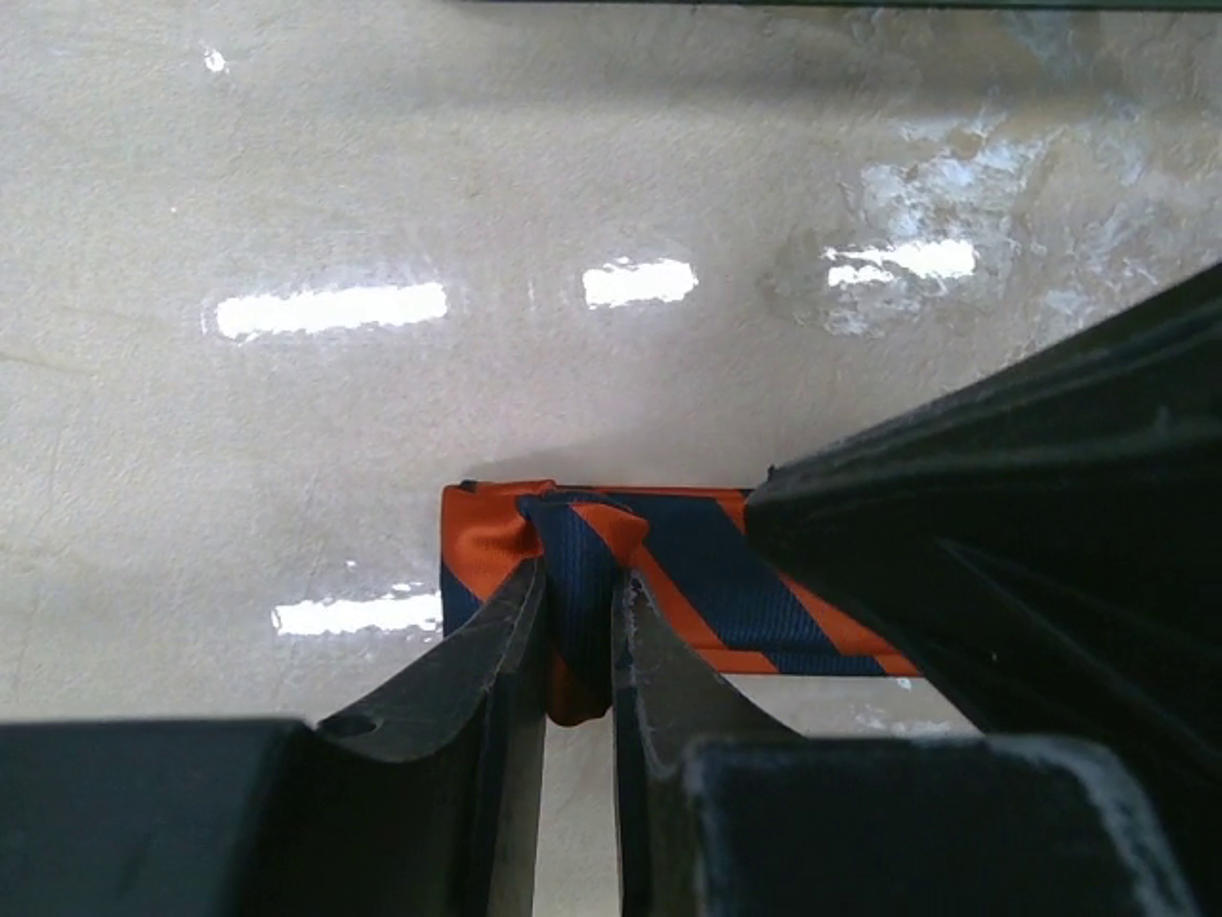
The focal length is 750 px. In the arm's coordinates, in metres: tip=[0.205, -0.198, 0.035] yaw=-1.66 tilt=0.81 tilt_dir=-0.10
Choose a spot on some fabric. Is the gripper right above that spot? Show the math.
Fabric: pixel (745, 616)
Going straight down, the gripper lands at: (582, 587)
Offset right in the picture ~ 0.035 m
Offset up in the picture ~ -0.010 m
Picture right, in the arm's axes = (cos(yaw), sin(yaw)) = (cos(-1.66), sin(-1.66)) = (-0.089, -0.996)
Picture up, in the arm's axes = (-sin(yaw), cos(yaw)) = (0.996, -0.089)
Move = offset right * picture right + offset up * picture up = 0.035 * (-0.089, -0.996) + (-0.010) * (0.996, -0.089) = (-0.013, -0.034) m
Target = tip + move = (0.205, -0.198) + (-0.013, -0.034) = (0.192, -0.232) m
Length of the move = sqrt((-0.013)**2 + (-0.034)**2) = 0.036 m
Lined up (within 0.02 m)? 0.036 >= 0.02, so no
